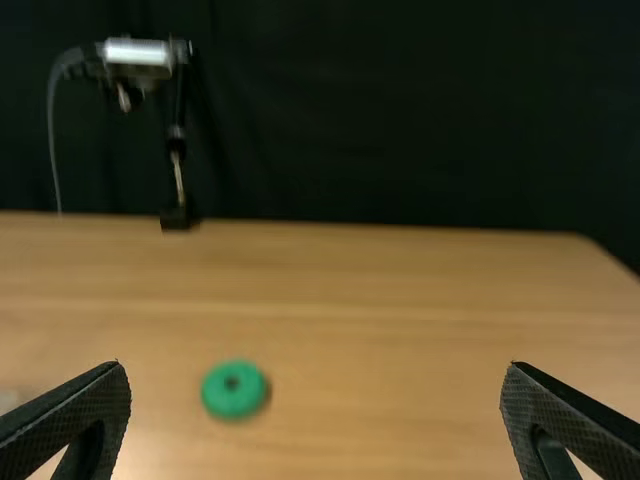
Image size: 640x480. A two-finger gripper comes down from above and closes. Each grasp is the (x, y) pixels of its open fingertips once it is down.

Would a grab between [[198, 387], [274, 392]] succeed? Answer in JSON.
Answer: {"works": true}

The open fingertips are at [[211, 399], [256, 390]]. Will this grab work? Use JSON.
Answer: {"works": false, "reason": "too_narrow"}

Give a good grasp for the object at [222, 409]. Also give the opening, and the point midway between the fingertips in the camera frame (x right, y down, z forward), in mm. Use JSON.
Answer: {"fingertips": [[190, 402], [276, 386]], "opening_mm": 79, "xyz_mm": [-74, 142, 360]}

